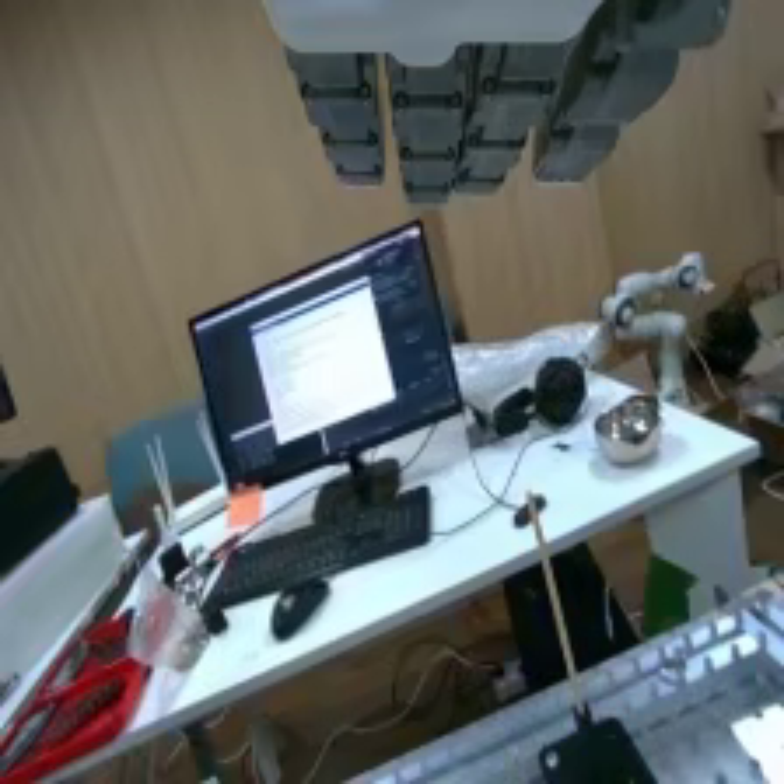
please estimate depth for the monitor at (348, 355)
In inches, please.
41.4 inches.
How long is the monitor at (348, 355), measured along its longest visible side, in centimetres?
53.2 centimetres.
